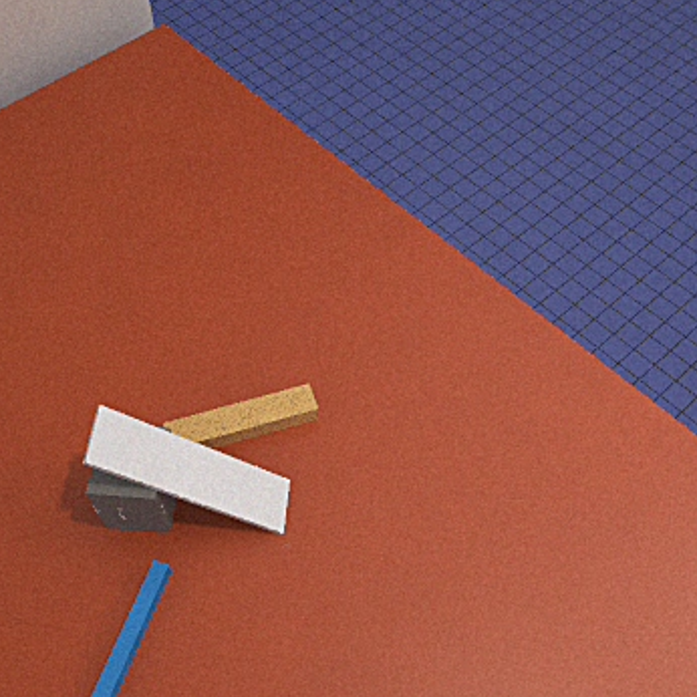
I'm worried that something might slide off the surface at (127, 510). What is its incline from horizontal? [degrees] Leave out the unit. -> 90
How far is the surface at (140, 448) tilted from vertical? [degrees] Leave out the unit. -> 54
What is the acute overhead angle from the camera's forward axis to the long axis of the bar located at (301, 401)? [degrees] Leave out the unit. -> 70
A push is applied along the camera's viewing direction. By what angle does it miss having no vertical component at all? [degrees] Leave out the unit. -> 54
